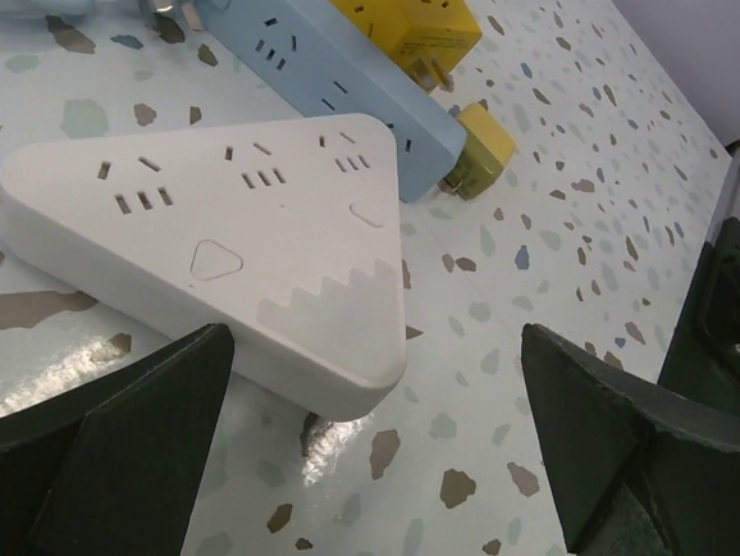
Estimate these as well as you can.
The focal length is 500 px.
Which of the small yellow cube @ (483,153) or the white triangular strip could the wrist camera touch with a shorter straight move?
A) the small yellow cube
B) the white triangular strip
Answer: B)
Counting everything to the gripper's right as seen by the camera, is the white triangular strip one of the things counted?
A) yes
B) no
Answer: B)
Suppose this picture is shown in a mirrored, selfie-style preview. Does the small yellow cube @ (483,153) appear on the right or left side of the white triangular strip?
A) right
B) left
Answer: B)
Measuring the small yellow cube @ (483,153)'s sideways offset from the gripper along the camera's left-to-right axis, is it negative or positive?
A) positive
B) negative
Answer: A)
